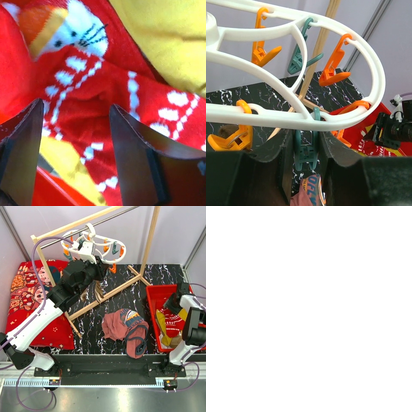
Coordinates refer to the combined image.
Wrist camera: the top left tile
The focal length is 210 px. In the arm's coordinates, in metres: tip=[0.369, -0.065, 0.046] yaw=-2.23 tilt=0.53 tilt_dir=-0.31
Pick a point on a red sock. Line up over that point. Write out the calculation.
Red sock: pixel (82, 85)
Going straight down, the gripper lands at: (76, 108)
Error right in the picture ≈ 0.003 m
Error up in the picture ≈ 0.015 m
Picture right, in the arm's axes = (cos(yaw), sin(yaw)) = (cos(-2.23), sin(-2.23)) = (-0.612, -0.790)
Picture up, in the arm's axes = (-sin(yaw), cos(yaw)) = (0.790, -0.612)
Move = error right × picture right + error up × picture up = 0.003 × (-0.612, -0.790) + 0.015 × (0.790, -0.612) = (0.010, -0.012) m
New position = tip + move = (0.369, -0.065) + (0.010, -0.012) = (0.379, -0.077) m
Length of the move = √(0.010² + (-0.012)²) = 0.016 m
Lined up to begin with (within 0.02 m)? 0.016 < 0.02, so yes
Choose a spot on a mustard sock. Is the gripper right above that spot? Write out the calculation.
Mustard sock: pixel (164, 19)
Going straight down, the gripper lands at: (76, 108)
Error right in the picture ≈ 0.055 m
Error up in the picture ≈ 0.059 m
Picture right, in the arm's axes = (cos(yaw), sin(yaw)) = (cos(-2.23), sin(-2.23)) = (-0.612, -0.790)
Picture up, in the arm's axes = (-sin(yaw), cos(yaw)) = (0.790, -0.612)
Move = error right × picture right + error up × picture up = 0.055 × (-0.612, -0.790) + 0.059 × (0.790, -0.612) = (0.013, -0.080) m
New position = tip + move = (0.369, -0.065) + (0.013, -0.080) = (0.382, -0.145) m
Length of the move = √(0.013² + (-0.080)²) = 0.081 m
Lined up (within 0.02 m)? 0.081 ≥ 0.02, so no
